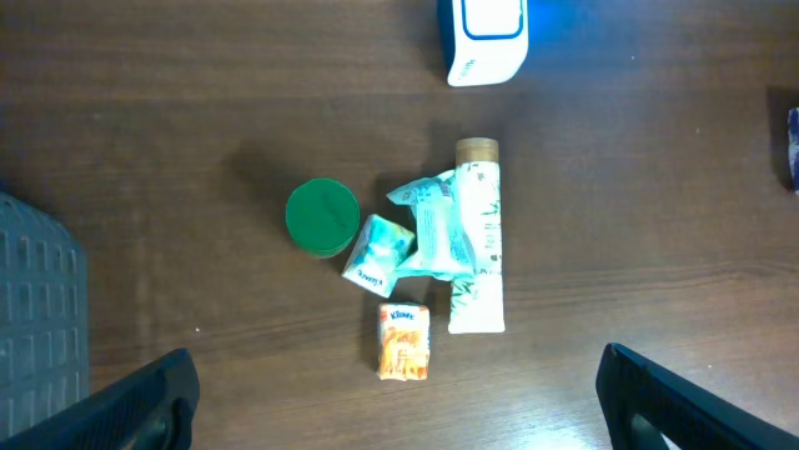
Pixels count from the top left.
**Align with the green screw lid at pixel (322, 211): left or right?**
left

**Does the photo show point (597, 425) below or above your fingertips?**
below

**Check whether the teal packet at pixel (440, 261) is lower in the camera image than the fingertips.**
no

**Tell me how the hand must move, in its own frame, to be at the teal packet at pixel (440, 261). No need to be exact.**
4 centimeters right; 14 centimeters down; 28 centimeters forward

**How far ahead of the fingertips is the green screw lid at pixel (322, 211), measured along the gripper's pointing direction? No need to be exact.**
26 centimeters

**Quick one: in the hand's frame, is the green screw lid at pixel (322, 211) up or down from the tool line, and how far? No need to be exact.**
8 centimeters down

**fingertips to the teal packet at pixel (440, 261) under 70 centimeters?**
yes

